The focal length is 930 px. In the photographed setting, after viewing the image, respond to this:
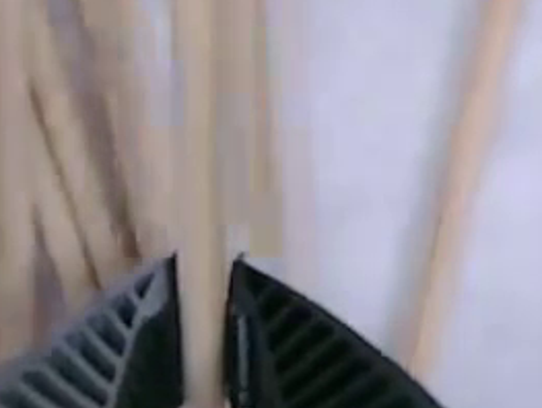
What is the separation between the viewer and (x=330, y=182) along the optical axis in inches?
5.30

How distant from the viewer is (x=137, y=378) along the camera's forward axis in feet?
0.402

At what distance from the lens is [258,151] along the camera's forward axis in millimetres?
138

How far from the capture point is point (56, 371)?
12.1cm

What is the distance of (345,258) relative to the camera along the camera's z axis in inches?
5.49

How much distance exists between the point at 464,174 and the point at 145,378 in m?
0.053

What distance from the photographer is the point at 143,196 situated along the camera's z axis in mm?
150

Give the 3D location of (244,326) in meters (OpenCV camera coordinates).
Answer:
(-0.004, 0.018, 0.137)

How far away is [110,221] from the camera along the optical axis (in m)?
0.154

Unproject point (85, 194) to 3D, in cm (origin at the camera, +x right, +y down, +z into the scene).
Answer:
(-3.0, -0.2, 15.2)

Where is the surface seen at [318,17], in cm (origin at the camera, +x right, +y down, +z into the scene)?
(0.6, -2.5, 12.5)

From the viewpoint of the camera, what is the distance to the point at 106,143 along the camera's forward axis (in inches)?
5.90

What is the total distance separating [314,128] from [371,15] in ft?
0.059

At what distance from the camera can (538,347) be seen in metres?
0.144
